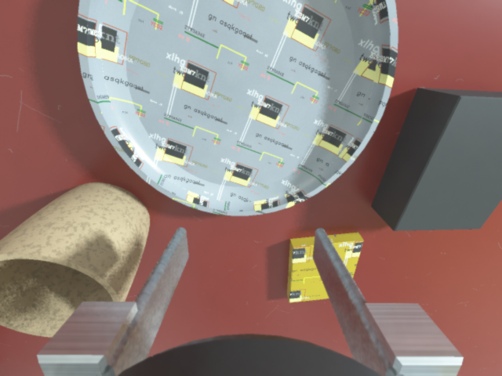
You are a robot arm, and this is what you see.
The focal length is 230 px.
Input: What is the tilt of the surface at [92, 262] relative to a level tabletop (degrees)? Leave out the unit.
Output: 90
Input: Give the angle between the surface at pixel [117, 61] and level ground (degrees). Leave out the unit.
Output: 29
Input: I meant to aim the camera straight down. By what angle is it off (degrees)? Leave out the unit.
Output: 31
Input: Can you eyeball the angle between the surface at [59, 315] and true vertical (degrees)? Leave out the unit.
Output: 1
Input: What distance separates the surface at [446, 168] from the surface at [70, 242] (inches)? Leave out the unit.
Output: 9.0
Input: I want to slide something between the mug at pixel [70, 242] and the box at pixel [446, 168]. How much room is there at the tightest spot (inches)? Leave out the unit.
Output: 7.5
